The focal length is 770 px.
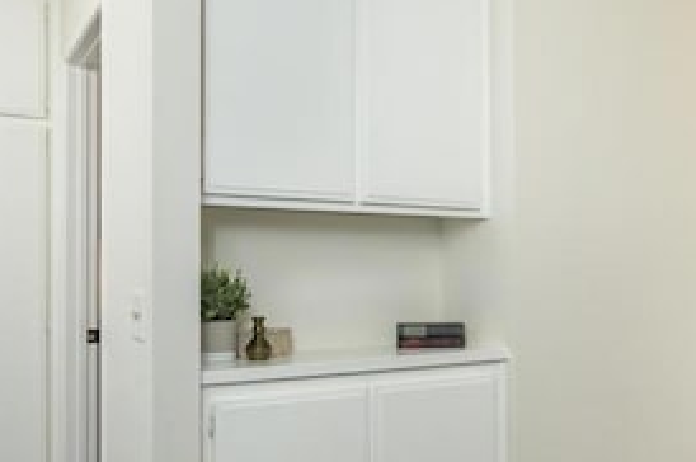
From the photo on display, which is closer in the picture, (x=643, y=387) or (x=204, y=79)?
(x=204, y=79)

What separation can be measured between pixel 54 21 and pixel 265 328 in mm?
1797

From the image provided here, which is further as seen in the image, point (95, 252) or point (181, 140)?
point (95, 252)

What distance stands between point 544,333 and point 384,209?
2.41ft

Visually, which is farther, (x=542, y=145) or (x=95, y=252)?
(x=95, y=252)

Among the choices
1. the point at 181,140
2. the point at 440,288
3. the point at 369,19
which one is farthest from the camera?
the point at 440,288

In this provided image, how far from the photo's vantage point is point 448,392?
2560 mm

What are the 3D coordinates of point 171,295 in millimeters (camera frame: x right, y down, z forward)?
(-449, 173, 2115)

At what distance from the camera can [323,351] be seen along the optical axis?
9.27 ft

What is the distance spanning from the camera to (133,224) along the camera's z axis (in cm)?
228

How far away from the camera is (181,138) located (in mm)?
2158

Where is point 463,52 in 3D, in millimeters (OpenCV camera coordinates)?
(428, -645, 2774)

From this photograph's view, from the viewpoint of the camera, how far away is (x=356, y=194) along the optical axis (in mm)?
2550

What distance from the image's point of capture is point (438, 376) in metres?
2.56

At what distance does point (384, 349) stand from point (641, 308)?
1.04 metres

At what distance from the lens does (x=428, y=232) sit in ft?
10.1

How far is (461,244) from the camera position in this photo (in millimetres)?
2933

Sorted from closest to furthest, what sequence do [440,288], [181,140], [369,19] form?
1. [181,140]
2. [369,19]
3. [440,288]

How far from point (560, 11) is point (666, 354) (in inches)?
56.3

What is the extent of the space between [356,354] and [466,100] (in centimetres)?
99

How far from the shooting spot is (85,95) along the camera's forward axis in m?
3.50

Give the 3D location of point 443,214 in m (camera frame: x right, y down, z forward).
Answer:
(0.35, -0.06, 2.72)

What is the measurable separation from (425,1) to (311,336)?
1260 mm
